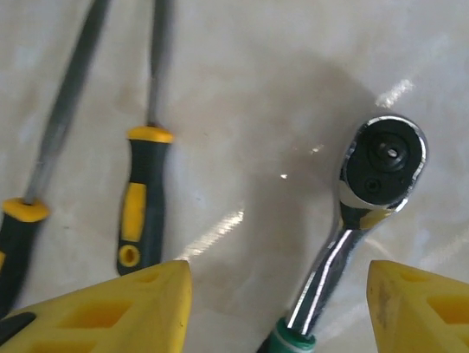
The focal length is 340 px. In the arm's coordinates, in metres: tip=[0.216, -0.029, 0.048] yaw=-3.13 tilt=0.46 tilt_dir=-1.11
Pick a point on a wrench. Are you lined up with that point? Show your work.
Wrench: at (363, 214)
Spot straight below the gripper: (301, 234)
Offset right in the picture ~ 0.023 m
Offset up in the picture ~ 0.012 m
Picture right, in the arm's axes = (cos(yaw), sin(yaw)) = (cos(-3.13), sin(-3.13)) = (-1.000, -0.012)
Picture up, in the arm's axes = (-sin(yaw), cos(yaw)) = (0.012, -1.000)
Move = offset right * picture right + offset up * picture up = 0.023 * (-1.000, -0.012) + 0.012 * (0.012, -1.000) = (-0.023, -0.012) m
Goal = tip + move = (0.216, -0.029) + (-0.023, -0.012) = (0.193, -0.041) m
Distance to move = sqrt((-0.023)**2 + (-0.012)**2) = 0.026 m
Lined up (within 0.02 m)? 0.026 >= 0.02, so no
